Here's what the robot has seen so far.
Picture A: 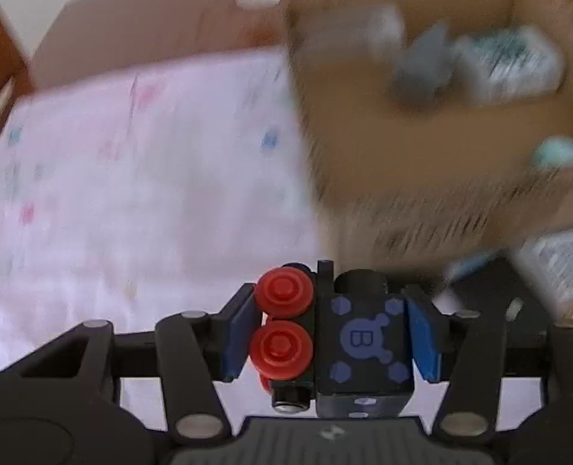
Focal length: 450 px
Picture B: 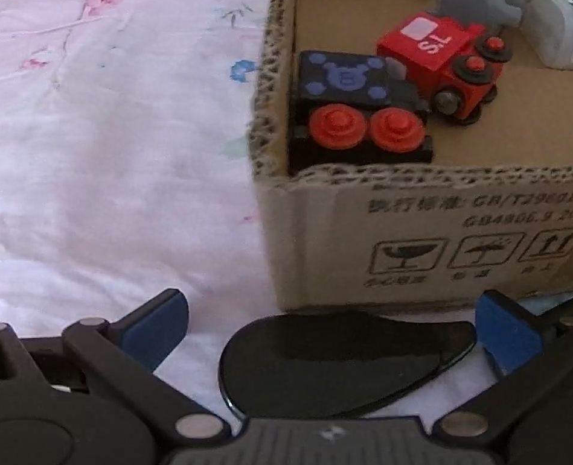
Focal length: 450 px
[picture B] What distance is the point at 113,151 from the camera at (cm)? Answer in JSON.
{"estimate_cm": 20.2}
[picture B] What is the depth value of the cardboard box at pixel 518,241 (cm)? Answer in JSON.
{"estimate_cm": 11.8}
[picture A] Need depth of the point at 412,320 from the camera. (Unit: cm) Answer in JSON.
{"estimate_cm": 12.9}
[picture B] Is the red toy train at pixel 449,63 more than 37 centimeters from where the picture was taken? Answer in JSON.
{"estimate": false}
